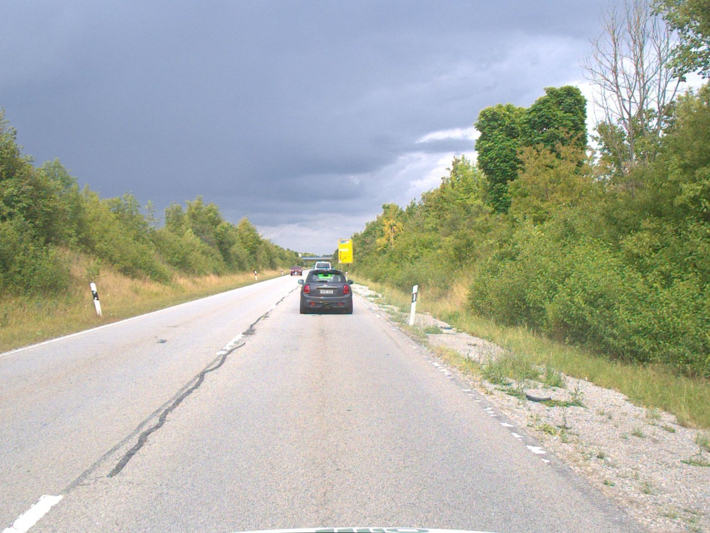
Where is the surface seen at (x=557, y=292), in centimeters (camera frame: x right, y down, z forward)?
(453, 57, 1616)

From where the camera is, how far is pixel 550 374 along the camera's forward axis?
34.8 ft

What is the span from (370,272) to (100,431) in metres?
69.7

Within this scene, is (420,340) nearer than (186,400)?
No

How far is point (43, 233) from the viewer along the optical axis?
87.4ft

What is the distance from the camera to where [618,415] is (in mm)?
8035

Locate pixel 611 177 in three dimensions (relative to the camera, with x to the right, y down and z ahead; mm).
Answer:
(7618, -2524, 21513)

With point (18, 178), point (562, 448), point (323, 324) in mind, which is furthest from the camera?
point (18, 178)

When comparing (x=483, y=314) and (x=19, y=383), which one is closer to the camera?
(x=19, y=383)

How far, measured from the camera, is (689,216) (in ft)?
42.9

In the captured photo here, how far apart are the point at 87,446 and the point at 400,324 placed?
13430 mm

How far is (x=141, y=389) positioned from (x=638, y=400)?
6.27 m

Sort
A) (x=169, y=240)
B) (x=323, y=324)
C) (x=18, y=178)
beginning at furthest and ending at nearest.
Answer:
(x=169, y=240) → (x=18, y=178) → (x=323, y=324)

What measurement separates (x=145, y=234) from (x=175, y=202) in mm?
13338

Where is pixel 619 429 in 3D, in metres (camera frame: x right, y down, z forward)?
(2.61, 1.53, 7.15)

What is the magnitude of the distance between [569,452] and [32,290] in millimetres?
21491

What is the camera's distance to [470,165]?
48.0 m

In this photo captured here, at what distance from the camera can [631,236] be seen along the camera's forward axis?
14658mm

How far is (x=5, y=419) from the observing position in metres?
7.01

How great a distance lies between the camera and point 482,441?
6.45 meters

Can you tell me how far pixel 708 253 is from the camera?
12.8 metres

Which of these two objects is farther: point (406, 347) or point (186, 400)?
point (406, 347)

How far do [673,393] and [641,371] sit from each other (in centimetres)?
176
